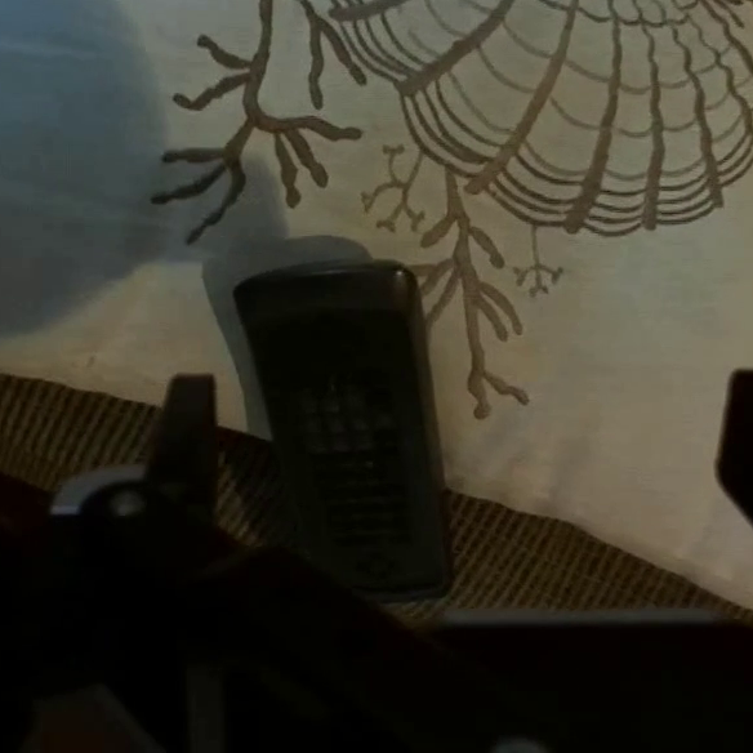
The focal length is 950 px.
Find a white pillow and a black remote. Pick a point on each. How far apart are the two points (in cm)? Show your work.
White pillow: pixel (651, 341), depth ≈ 30.9 cm
Black remote: pixel (355, 431), depth ≈ 29.3 cm
Gap in the image plane ≈ 10.1 cm
Depth gap = 30.9 - 29.3 = 1.6 cm
Total distance = √(gap in the image plane² + depth gap²) = √(10.1² + 1.6²) = 10.2 cm
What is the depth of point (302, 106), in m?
0.292
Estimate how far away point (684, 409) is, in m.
0.309
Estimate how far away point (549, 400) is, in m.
0.307
